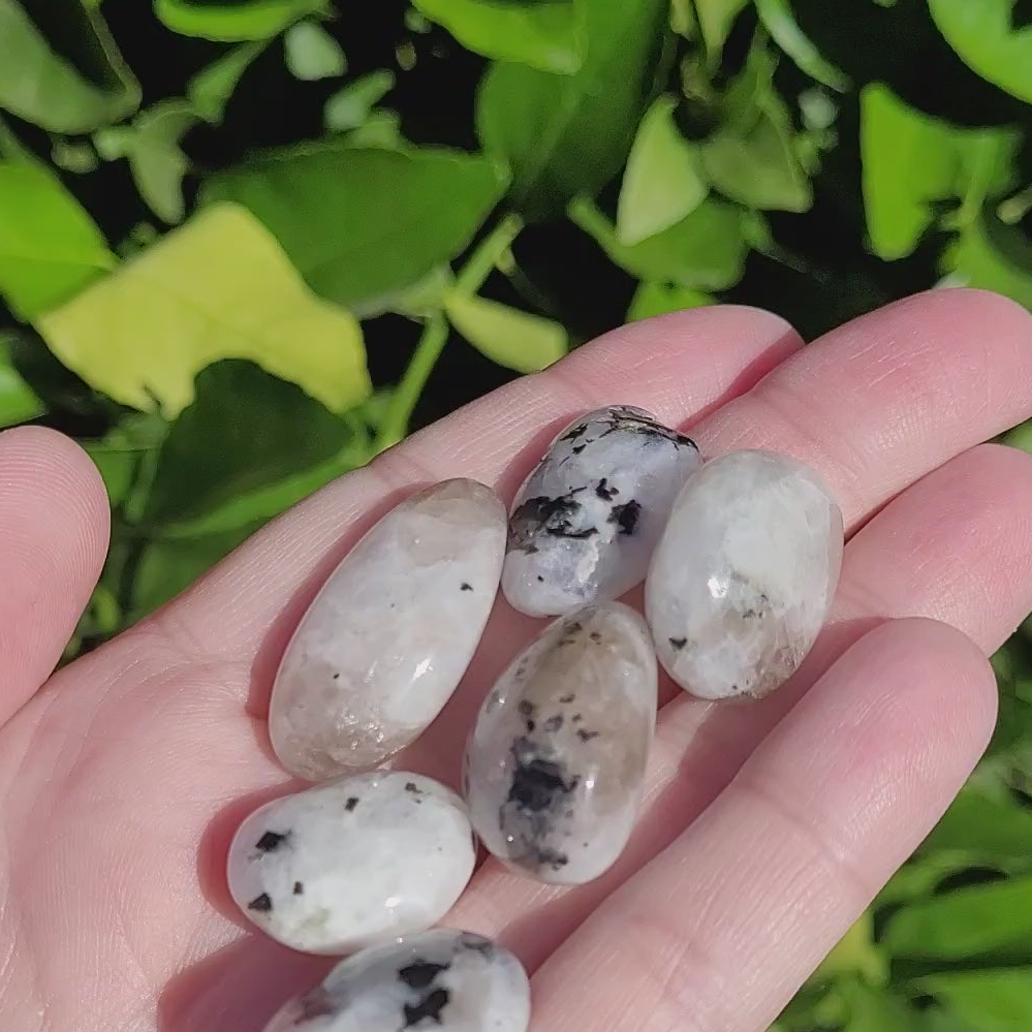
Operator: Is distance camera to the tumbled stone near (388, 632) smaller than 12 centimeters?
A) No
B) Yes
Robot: A) No
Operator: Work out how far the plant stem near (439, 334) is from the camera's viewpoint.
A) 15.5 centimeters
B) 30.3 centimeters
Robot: B) 30.3 centimeters
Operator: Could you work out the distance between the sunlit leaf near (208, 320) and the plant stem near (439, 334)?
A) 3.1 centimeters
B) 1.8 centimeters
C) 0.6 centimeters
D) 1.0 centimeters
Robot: A) 3.1 centimeters
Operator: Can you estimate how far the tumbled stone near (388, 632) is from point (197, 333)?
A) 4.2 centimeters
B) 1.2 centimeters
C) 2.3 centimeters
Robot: A) 4.2 centimeters
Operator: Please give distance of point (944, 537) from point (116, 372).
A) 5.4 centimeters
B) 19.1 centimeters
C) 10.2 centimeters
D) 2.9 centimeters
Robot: C) 10.2 centimeters
